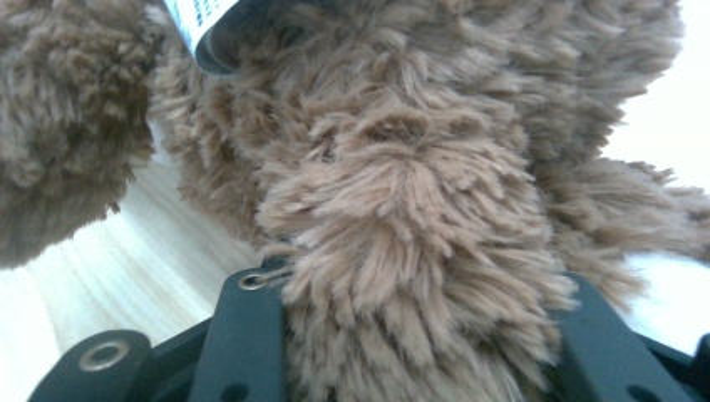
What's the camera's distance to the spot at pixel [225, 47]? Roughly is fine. 3 inches.
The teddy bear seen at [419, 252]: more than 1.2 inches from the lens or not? Yes.
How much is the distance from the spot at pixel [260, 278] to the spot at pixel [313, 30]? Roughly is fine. 2 inches.
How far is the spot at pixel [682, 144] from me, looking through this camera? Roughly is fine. 6 inches.
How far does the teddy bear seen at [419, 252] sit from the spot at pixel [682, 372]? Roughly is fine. 2 inches.
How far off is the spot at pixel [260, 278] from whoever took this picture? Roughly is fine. 3 inches.
